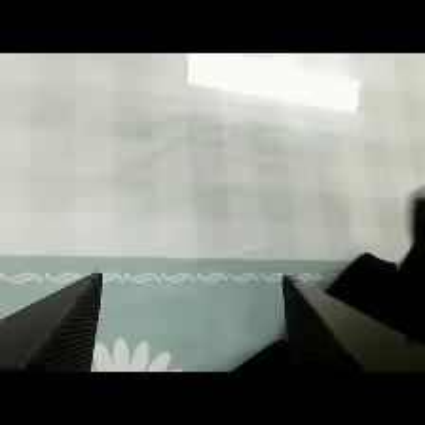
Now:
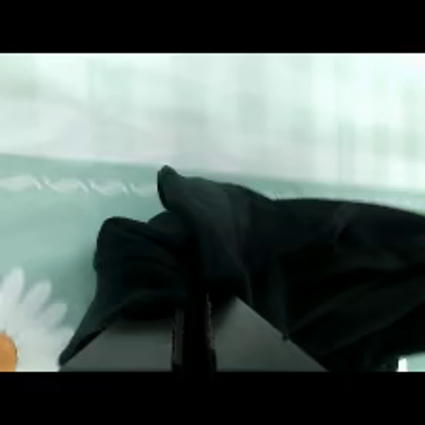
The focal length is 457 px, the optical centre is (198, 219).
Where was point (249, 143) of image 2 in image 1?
[335, 230]
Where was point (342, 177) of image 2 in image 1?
out of view
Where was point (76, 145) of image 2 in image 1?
[186, 244]
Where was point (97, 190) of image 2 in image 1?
[204, 279]
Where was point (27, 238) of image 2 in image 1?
[152, 319]
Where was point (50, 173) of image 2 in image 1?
[167, 268]
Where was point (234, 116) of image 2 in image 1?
[317, 209]
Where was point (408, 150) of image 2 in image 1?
out of view
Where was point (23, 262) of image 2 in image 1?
[150, 338]
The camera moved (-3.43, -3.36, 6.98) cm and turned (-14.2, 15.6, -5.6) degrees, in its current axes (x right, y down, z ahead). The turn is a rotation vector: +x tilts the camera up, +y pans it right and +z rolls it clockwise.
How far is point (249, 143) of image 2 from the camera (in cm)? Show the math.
Match in image 1: (335, 230)
Lens distortion: small
Without the rotation = (335, 230) rotated by (14.2, -15.6, 5.6) degrees = (212, 124)
Parallax in x = 212 - 249 = -37 px
Pixels from centre = 212 - 198 = 14 px
Depth = (focal length * move right - pixels from centre * move ahead) / parallax = (457 * (-3.43) - 14 * 6.98) / (-37) = (-1567.51 - 97.72) / (-37) = -1665.23 / (-37) = 45.0 cm
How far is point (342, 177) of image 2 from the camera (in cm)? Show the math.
Match in image 1: out of view, so can't triangulate
Estimated depth ~ 53.8 cm
